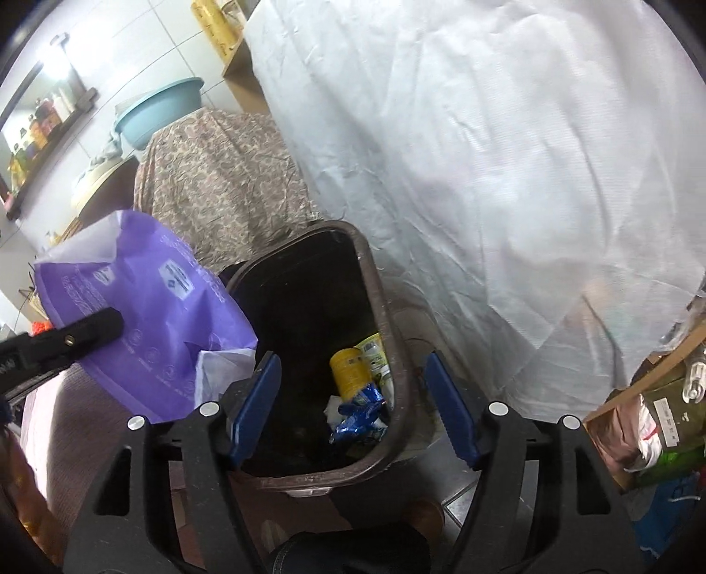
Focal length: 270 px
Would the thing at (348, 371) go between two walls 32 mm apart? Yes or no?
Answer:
No.
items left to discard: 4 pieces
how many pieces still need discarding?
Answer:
4 pieces
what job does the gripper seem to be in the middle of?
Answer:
It looks like trash is being thrown into a bin.
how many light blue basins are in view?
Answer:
just one
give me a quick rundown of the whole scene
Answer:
A dark open bin with some wrappers and a yellow item inside sits in the middle, with a purple packet to its left. A large silvery-white sheet hangs on the right, and a patterned cloth is draped behind the bin. In the back there's a light blue basin against a tiled wall and a mirror at the upper left.
